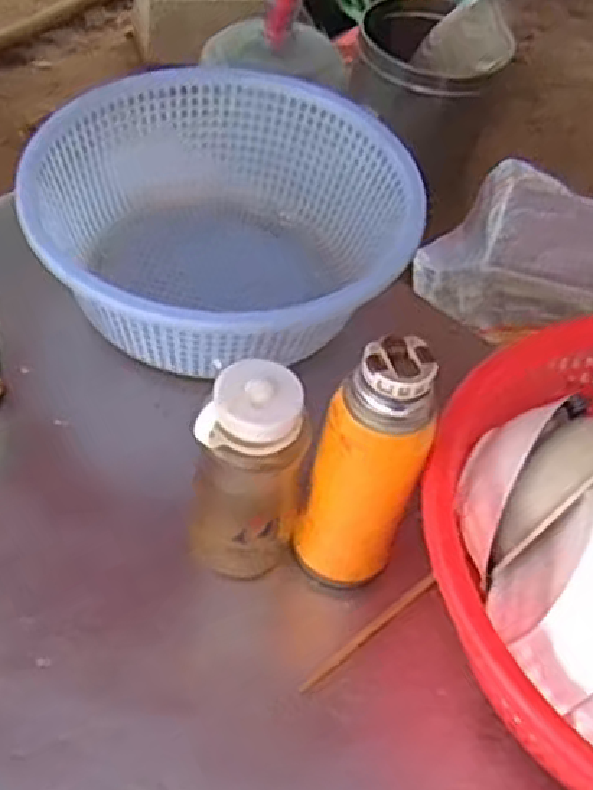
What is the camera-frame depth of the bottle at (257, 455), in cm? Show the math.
Opposite edges: (254, 358), (247, 580)
Actual size across the view ≈ 17.3 cm
Apparent size = √((254 - 247)² + (580 - 358)²) = 222 px
Focal length ≈ 890 px
Distance from the camera = focal length × actual size / apparent size = 890 × 17.3 / 222 = 69.4 cm
